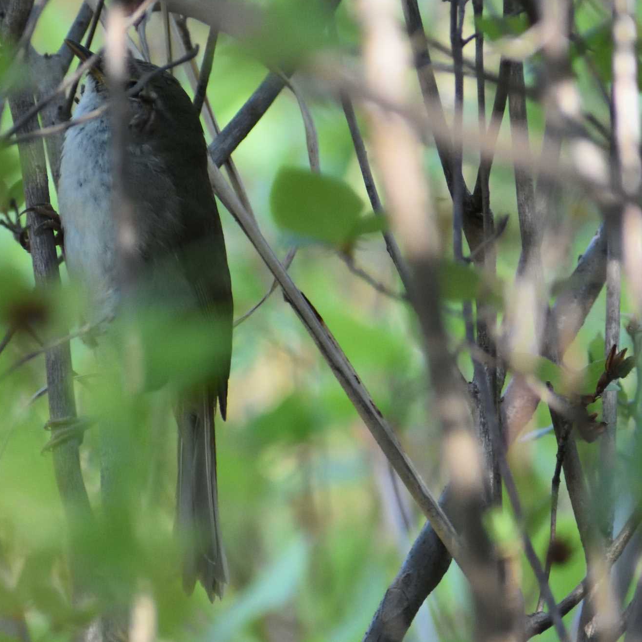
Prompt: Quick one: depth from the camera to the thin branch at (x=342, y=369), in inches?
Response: 16.7 inches

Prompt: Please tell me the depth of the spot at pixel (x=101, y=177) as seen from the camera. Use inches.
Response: 23.1 inches

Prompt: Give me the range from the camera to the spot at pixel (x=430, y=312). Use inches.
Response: 11.3 inches

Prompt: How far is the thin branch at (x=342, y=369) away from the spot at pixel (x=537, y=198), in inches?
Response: 3.0 inches

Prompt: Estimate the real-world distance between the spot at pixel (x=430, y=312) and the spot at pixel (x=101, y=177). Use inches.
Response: 12.3 inches

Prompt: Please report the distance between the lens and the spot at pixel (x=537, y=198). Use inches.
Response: 17.1 inches

